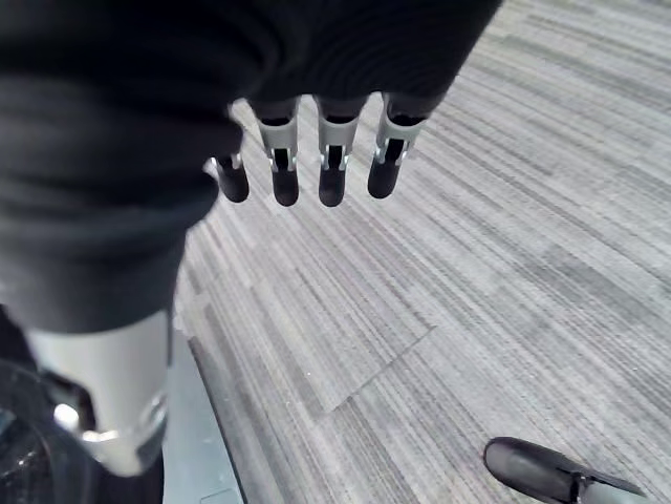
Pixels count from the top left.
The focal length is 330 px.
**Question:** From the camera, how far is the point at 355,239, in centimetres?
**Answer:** The camera is 66 centimetres from the point at 355,239.

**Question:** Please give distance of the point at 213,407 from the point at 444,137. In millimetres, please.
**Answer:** About 716 millimetres, straight-line.

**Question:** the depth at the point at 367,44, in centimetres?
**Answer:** 6 centimetres or so.

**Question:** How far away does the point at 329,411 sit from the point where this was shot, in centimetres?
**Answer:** It's 56 centimetres away.

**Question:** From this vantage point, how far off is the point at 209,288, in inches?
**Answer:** Around 32 inches.

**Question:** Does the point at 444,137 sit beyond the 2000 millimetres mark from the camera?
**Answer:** No.

